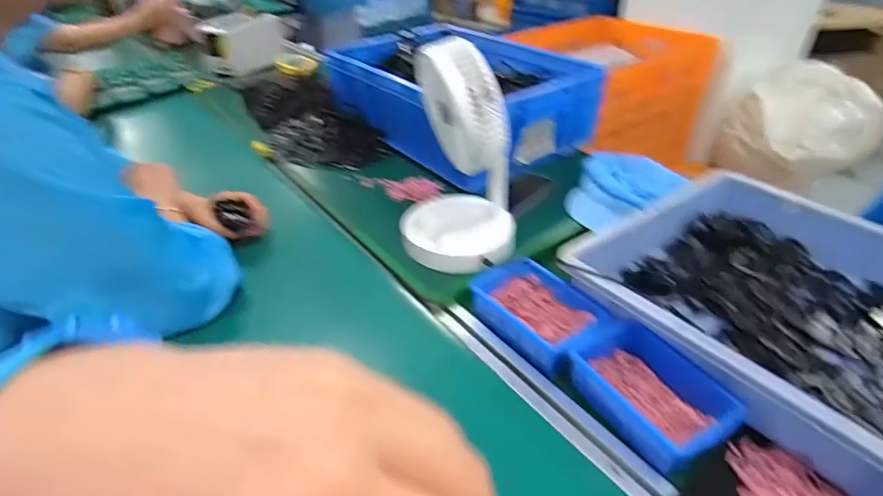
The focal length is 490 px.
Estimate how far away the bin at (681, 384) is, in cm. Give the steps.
Edges: (593, 338), (712, 448)
True span ≈ 16.9 cm
Span in pixels = √((712 - 593)² + (448 - 338)²) = 162 px
Distance from the camera = focal length × true span / span in pixels = 490 × 16.9 / 162 = 51.1 cm
